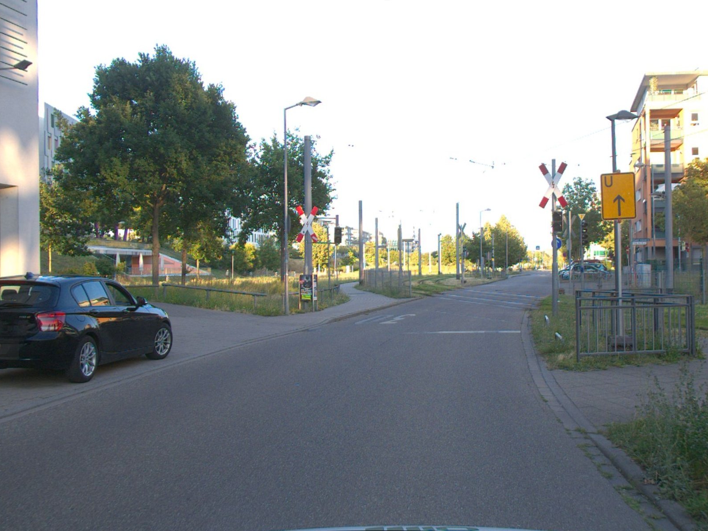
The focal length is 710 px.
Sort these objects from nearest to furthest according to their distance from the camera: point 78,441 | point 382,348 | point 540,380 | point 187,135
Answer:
point 78,441
point 540,380
point 382,348
point 187,135

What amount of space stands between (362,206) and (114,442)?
49.1 metres

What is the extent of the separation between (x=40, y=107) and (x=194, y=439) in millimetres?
18969

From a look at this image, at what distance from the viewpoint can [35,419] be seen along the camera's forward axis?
8026 mm

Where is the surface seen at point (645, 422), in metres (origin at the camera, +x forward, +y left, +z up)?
(6.16, -2.55, -1.31)

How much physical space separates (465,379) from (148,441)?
5013mm

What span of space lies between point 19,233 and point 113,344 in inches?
519

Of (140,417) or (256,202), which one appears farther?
(256,202)

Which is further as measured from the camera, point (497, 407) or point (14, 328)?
point (14, 328)

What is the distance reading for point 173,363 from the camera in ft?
41.7

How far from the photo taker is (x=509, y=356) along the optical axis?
12801mm

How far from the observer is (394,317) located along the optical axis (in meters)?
24.7

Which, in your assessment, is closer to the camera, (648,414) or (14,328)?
(648,414)

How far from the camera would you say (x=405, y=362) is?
12.4 meters

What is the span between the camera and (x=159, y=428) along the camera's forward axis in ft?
24.0

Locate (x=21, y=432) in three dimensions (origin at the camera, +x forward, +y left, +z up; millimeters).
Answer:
(7220, 3286, -1579)

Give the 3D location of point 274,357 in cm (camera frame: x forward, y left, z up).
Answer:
(1365, 151, -166)

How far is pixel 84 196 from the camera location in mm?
31761

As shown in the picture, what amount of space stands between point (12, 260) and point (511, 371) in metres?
16.8

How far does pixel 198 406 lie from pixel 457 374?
4141 mm

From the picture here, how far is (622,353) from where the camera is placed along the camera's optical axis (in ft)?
36.7

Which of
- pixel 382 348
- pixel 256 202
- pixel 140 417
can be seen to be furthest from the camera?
pixel 256 202

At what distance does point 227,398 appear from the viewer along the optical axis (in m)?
9.15
